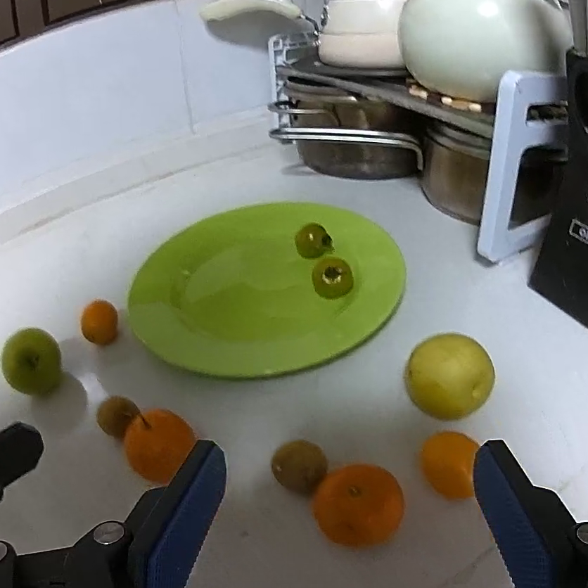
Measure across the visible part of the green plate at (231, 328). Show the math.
Actual size ~ 21.8 cm
Edge pixels: (127, 313), (406, 267)
Size in pixels = sqrt((406 - 127)**2 + (313 - 267)**2) = 283 px
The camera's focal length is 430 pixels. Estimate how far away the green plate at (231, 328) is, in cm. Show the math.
Distance = focal length * actual size / size in pixels = 430 * 21.8 / 283 = 33.1 cm
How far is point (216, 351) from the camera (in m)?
0.278
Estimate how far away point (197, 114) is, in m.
0.529
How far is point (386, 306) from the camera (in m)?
0.300
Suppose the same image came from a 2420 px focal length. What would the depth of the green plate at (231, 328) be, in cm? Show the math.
Distance = focal length * actual size / size in pixels = 2420 * 21.8 / 283 = 186.4 cm
